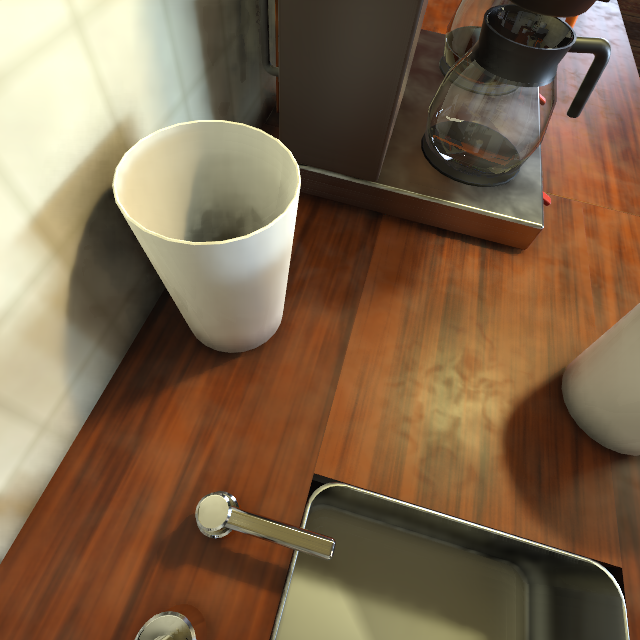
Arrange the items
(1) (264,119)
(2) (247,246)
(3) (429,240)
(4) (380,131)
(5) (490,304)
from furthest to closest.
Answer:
(1) (264,119) > (3) (429,240) > (5) (490,304) > (4) (380,131) > (2) (247,246)

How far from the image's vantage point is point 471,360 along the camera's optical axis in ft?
1.528

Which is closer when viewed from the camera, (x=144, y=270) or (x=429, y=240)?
(x=144, y=270)

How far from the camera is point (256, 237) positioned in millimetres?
279

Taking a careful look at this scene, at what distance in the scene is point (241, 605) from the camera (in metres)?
0.330

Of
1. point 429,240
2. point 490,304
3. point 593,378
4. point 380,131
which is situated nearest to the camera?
point 593,378

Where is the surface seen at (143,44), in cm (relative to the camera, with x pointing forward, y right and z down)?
(32.9, -14.8, -23.1)

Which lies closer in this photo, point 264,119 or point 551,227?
point 551,227

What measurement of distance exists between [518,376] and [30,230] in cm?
48.8

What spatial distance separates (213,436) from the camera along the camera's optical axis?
1.304 feet

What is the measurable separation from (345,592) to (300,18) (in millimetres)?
632

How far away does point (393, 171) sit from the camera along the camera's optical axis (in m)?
0.551

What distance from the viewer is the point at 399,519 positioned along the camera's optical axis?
457 mm

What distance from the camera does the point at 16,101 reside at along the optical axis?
9.30 inches

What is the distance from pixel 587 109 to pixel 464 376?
2.207ft

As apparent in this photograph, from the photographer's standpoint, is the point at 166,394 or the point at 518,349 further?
the point at 518,349

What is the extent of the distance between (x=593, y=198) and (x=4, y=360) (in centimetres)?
78.6

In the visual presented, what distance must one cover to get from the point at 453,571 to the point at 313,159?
0.557 m

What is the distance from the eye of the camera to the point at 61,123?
27.2 centimetres

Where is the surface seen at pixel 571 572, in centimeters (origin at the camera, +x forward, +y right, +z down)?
(40.7, 26.0, 26.1)

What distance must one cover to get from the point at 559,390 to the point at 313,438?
0.955 feet

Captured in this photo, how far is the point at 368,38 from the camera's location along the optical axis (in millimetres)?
392

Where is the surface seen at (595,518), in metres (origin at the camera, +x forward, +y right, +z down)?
(0.387, 0.271, 0.196)
